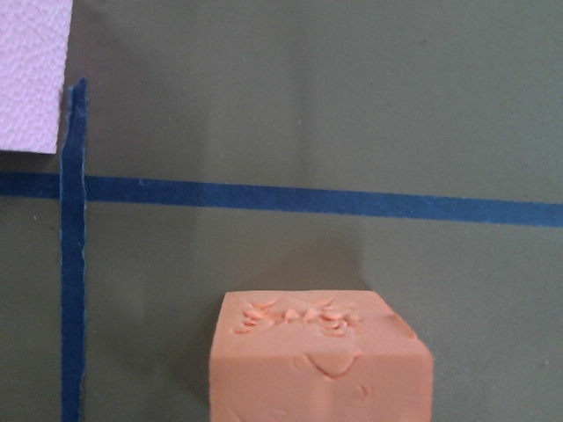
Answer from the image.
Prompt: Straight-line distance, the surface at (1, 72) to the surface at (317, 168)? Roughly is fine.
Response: It's about 11 centimeters.

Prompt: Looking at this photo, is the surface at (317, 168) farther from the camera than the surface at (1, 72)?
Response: Yep.

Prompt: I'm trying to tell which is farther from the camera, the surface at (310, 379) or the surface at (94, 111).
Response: It's the surface at (94, 111).

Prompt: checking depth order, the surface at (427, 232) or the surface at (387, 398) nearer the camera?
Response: The surface at (387, 398).

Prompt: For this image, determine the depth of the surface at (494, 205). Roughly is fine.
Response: About 17 centimeters.

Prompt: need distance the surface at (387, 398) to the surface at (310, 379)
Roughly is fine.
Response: ~2 centimeters

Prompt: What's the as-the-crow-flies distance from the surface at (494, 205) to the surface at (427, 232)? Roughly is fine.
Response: I'd say 3 centimeters.

